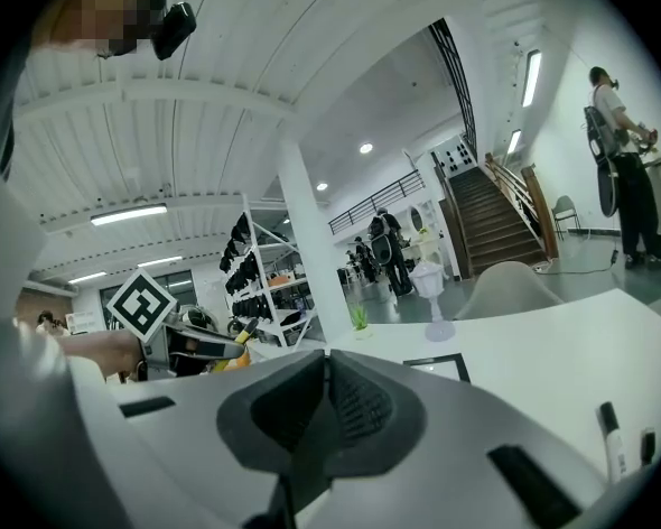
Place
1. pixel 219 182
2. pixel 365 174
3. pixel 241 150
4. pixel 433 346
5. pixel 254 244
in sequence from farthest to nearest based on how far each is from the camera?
pixel 365 174 → pixel 219 182 → pixel 241 150 → pixel 254 244 → pixel 433 346

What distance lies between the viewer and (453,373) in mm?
211

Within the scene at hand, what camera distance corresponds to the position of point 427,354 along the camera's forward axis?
310 millimetres

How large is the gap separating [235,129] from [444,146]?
7994 mm

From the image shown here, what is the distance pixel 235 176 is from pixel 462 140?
8.293 meters

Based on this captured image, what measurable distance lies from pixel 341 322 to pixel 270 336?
1.402m

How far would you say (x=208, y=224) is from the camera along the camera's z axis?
11.277 feet

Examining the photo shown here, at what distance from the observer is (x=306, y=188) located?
5.981ft

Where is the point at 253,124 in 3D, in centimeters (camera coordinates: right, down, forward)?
(-91.3, -169.9, 160.3)

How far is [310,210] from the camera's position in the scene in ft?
5.878

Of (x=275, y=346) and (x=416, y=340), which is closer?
(x=416, y=340)

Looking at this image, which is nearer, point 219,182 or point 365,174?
point 219,182

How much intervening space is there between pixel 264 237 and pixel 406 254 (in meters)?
2.650

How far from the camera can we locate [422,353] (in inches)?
12.60

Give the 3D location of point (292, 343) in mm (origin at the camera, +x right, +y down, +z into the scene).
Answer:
(-526, 1112, 2198)

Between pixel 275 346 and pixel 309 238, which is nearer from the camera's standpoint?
pixel 309 238

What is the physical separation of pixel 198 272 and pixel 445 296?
6068mm

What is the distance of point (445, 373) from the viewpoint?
22.0 centimetres

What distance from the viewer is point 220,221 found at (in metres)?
3.507

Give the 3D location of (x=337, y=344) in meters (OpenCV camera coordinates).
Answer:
(0.025, 0.263, 0.520)

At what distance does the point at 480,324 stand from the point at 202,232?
196.96 inches

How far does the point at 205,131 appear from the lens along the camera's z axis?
138.5 centimetres

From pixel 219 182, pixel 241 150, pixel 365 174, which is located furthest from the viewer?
pixel 365 174
